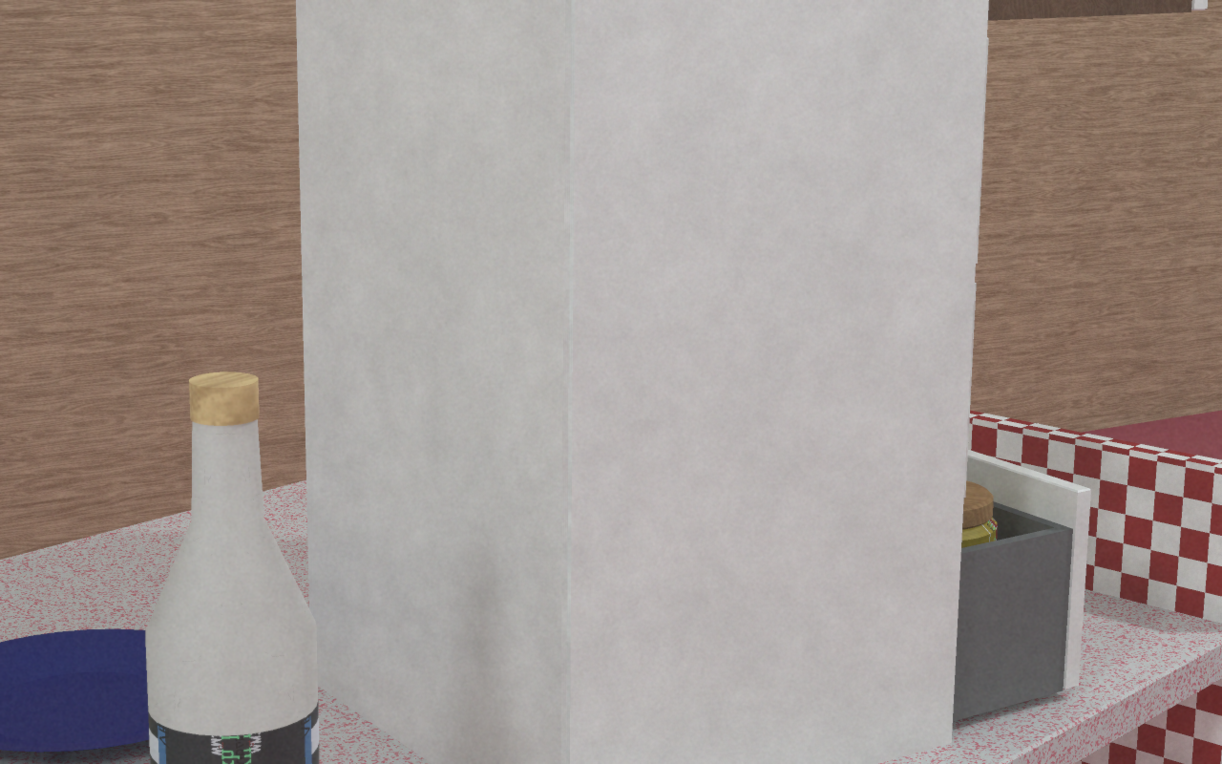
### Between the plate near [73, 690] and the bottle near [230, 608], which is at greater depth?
the plate

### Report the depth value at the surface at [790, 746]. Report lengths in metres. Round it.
roughly 1.3 m

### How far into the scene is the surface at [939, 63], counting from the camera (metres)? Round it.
roughly 1.2 m

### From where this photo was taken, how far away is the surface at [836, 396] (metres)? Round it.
roughly 1.2 m

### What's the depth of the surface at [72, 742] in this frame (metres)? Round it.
roughly 1.3 m

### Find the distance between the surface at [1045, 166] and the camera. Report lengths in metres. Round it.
roughly 4.9 m

